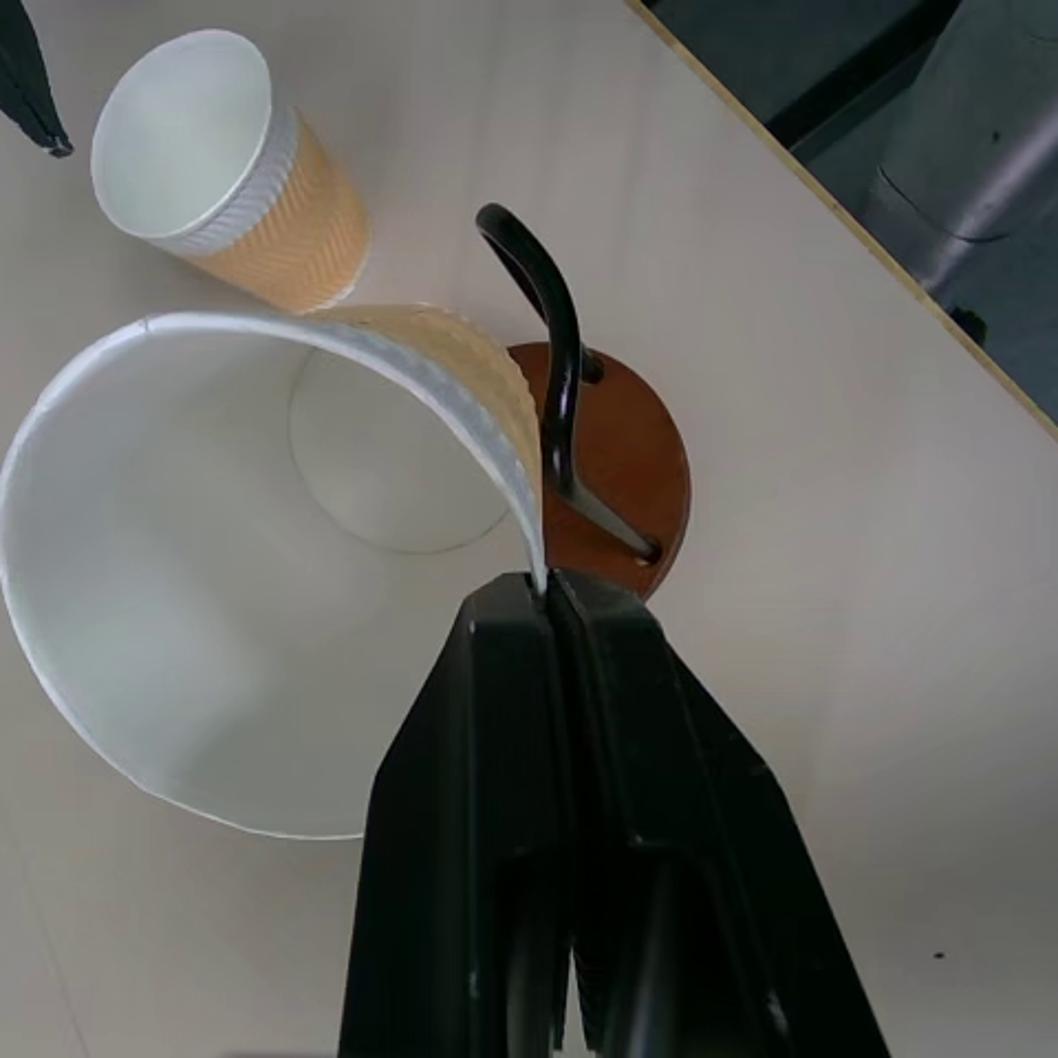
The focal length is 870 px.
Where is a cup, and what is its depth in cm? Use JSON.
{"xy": [221, 126], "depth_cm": 26.8}
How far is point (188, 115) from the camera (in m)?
0.27
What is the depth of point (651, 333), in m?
0.29
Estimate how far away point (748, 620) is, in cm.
27.0
